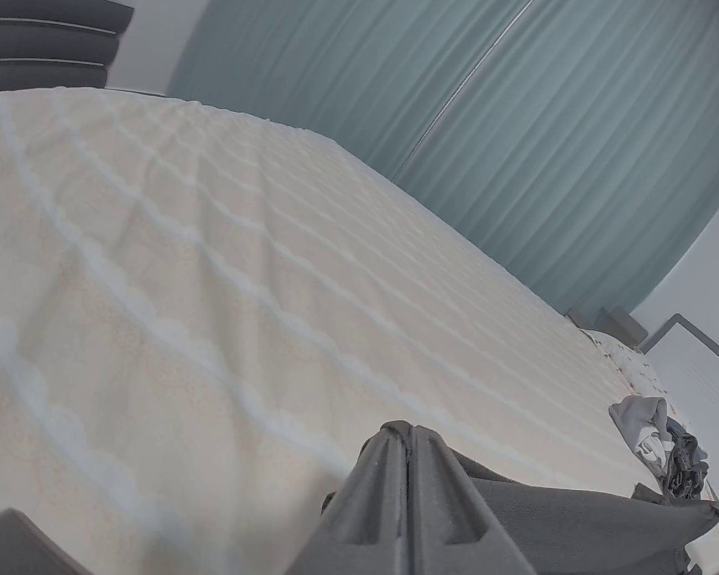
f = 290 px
(1) the camera and the surface at x=588, y=254 less than 0.99 metres apart?
Solution: nope
(2) In this picture, how far from the camera is the surface at x=210, y=126, in m? Just the number.
Solution: 0.460
(3) Which is farther away in this picture, the surface at x=235, y=300 or the surface at x=230, y=202?
Solution: surface at x=230, y=202
(4) Find the distance between the surface at x=517, y=83 and the camera. (in m) Just the number.
Solution: 1.059
(5) Say the depth of the surface at x=296, y=331. (in m) Just the number.
Solution: 0.214
